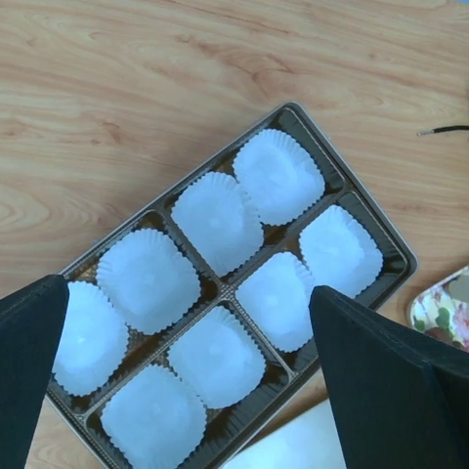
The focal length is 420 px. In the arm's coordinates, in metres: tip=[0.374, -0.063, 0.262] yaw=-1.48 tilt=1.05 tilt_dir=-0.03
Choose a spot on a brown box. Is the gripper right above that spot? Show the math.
Brown box: at (392, 255)
Spot straight below the gripper: (136, 302)
Error right in the picture: about 0.239 m
Error up in the picture: about 0.049 m
Picture right, in the arm's axes = (cos(yaw), sin(yaw)) = (cos(-1.48), sin(-1.48)) = (0.091, -0.996)
Picture up, in the arm's axes = (-sin(yaw), cos(yaw)) = (0.996, 0.091)
Move = error right * picture right + error up * picture up = 0.239 * (0.091, -0.996) + 0.049 * (0.996, 0.091) = (0.071, -0.234) m
Goal = tip + move = (0.374, -0.063) + (0.071, -0.234) = (0.445, -0.297) m
Length of the move = sqrt(0.071^2 + (-0.234)^2) = 0.245 m
Lined up (within 0.02 m)? 0.245 >= 0.02, so no
